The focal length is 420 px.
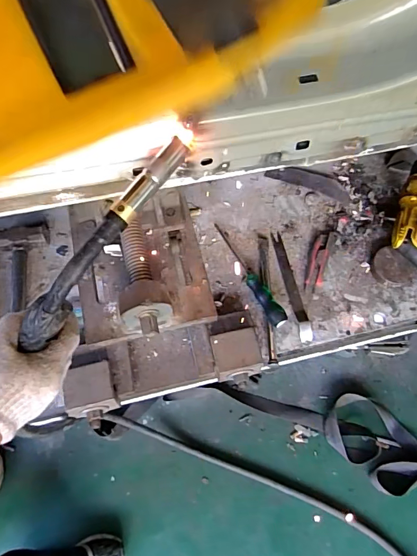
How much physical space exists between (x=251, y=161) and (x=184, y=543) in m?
1.038

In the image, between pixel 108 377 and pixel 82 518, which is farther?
pixel 82 518

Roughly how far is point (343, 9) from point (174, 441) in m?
1.085

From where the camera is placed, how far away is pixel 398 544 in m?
1.086

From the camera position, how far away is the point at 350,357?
1.303 metres

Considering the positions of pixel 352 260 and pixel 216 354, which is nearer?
pixel 216 354

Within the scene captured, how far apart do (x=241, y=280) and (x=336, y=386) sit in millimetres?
628

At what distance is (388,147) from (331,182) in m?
0.402

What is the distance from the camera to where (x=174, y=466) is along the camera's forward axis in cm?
115.6

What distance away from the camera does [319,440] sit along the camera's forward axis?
1.194 metres

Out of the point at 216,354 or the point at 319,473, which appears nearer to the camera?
the point at 216,354

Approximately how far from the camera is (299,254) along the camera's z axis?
85.4cm

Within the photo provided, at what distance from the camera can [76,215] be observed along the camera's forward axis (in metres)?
0.564

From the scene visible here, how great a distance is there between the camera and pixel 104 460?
1.164 m

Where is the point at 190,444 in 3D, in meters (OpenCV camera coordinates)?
(-0.052, 0.471, 1.177)

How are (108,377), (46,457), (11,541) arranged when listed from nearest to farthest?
1. (108,377)
2. (11,541)
3. (46,457)

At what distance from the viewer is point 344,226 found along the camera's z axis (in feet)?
2.912

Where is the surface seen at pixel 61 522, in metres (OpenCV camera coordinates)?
(-0.386, 0.640, 1.090)

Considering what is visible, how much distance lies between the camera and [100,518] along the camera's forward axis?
3.609 ft

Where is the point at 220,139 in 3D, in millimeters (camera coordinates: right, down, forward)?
(13, -144, 432)

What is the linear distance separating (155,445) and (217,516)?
24.8 centimetres

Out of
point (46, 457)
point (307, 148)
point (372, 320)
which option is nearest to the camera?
point (307, 148)

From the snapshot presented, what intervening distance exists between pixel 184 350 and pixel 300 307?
0.781ft
